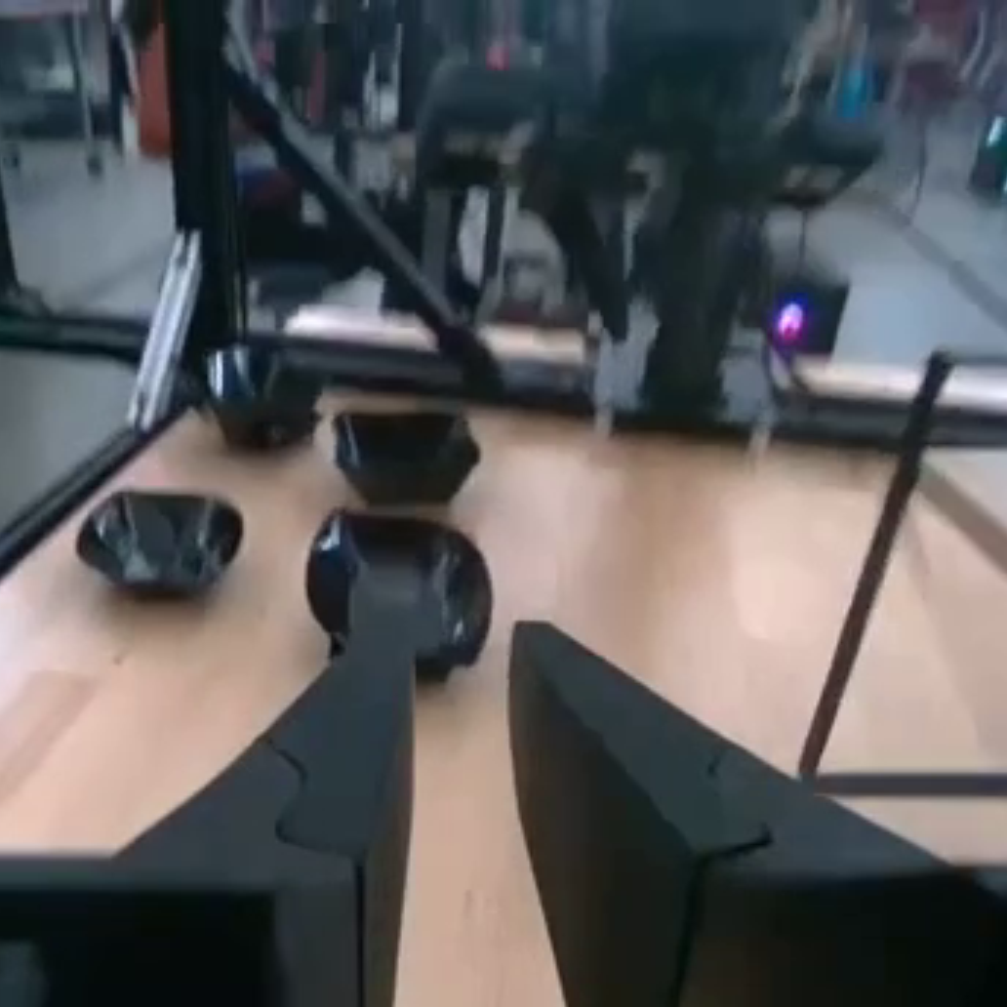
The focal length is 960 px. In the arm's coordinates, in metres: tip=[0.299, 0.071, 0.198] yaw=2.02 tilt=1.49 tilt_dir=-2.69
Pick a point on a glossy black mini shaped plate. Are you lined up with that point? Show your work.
Glossy black mini shaped plate: pixel (156, 540)
Where the gripper would land if it went straight down: below the picture
Offset right in the picture ~ -0.118 m
Offset up in the picture ~ 0.351 m
Picture right, in the arm's axes = (cos(yaw), sin(yaw)) = (cos(2.02), sin(2.02)) = (-0.434, 0.901)
Picture up, in the arm's axes = (-sin(yaw), cos(yaw)) = (-0.901, -0.434)
Move = offset right * picture right + offset up * picture up = -0.118 * (-0.434, 0.901) + 0.351 * (-0.901, -0.434) = (-0.265, -0.259) m
Target = tip + move = (0.299, 0.071) + (-0.265, -0.259) = (0.034, -0.188) m
Distance to move = sqrt((-0.265)**2 + (-0.259)**2) = 0.371 m
Lined up (within 0.02 m)? 0.371 >= 0.02, so no
